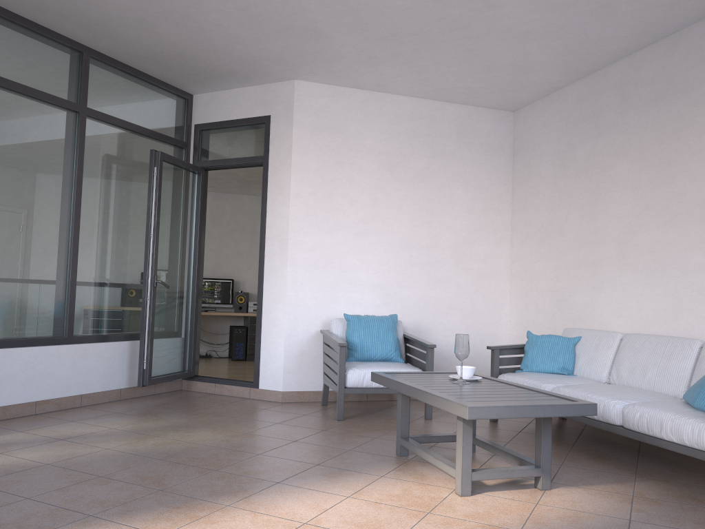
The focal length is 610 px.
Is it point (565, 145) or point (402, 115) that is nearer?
point (565, 145)

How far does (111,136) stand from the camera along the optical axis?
5.20 m

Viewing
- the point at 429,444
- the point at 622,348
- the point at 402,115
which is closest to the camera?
the point at 429,444

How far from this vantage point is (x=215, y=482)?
3.05 meters

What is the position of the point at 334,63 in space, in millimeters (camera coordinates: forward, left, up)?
(5126, 147, 1685)

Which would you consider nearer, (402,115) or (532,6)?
(532,6)

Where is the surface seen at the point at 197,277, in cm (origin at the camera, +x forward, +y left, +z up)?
(586, 148, -13)

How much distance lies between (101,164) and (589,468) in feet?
14.2

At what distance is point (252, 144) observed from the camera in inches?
226

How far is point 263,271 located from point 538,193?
2684 mm

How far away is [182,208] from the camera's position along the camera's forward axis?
18.6ft

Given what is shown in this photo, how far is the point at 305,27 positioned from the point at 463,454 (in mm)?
3167

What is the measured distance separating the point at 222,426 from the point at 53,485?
150cm

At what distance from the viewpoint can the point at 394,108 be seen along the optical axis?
230 inches

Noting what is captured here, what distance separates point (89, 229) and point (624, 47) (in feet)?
14.5

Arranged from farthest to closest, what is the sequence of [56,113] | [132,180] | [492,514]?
[132,180]
[56,113]
[492,514]

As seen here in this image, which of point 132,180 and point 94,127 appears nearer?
point 94,127

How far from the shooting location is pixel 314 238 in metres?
5.54

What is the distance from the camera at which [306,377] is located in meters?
5.45

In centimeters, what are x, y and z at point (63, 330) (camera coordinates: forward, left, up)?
(479, 227, -52)

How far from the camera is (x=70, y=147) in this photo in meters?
4.83

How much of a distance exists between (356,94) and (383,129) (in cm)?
41

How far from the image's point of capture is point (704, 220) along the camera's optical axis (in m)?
4.03
